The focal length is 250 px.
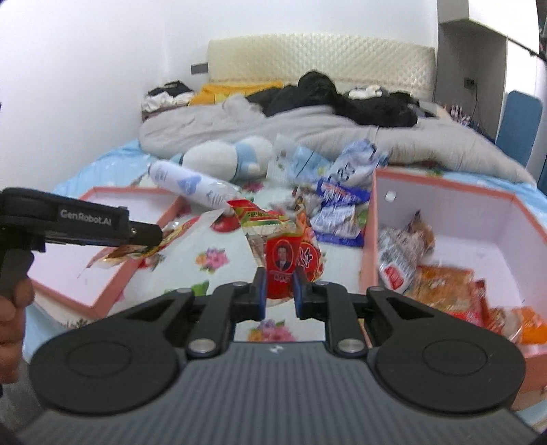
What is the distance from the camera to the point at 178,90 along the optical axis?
1.844 m

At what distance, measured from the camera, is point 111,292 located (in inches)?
11.80

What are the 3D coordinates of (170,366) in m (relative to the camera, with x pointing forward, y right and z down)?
(0.046, -0.024, 0.035)

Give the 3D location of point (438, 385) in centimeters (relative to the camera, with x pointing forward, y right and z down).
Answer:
(3.6, 3.4, 3.7)

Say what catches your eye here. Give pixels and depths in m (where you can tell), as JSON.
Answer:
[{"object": "portrait label", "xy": [282, 258], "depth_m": 0.135}, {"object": "salmon-pink box", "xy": [371, 218]}]

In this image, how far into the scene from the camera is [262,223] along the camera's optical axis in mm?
146

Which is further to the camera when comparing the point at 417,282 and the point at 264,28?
the point at 264,28

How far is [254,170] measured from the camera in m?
0.578

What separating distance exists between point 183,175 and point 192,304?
0.442 meters

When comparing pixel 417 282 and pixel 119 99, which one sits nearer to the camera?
pixel 417 282

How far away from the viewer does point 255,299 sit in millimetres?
89

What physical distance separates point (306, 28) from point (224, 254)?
6.229ft

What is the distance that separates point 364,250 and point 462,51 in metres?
2.096

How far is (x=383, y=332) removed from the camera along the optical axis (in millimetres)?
68

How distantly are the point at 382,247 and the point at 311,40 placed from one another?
5.957ft

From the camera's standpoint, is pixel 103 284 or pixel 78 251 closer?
pixel 103 284

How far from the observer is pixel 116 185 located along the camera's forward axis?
65.2 cm

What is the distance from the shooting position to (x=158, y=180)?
48.4cm
